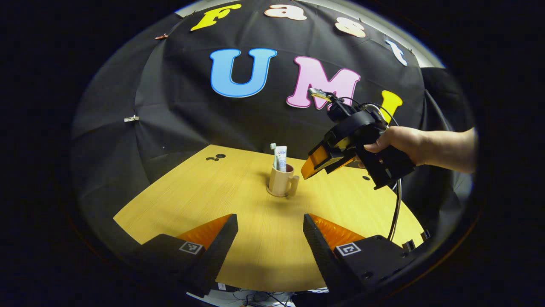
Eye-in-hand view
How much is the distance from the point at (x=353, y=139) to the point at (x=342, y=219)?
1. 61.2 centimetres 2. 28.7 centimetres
2. 28.7 centimetres

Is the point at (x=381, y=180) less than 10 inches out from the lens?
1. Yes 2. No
1. Yes

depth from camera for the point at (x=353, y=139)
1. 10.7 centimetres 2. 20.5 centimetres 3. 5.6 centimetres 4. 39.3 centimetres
2. 20.5 centimetres

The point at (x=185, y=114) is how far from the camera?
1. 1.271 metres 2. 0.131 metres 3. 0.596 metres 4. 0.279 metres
3. 0.596 metres

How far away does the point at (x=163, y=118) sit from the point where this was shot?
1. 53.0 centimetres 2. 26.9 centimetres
1. 53.0 centimetres

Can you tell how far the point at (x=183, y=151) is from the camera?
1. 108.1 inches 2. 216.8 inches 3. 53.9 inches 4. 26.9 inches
4. 26.9 inches

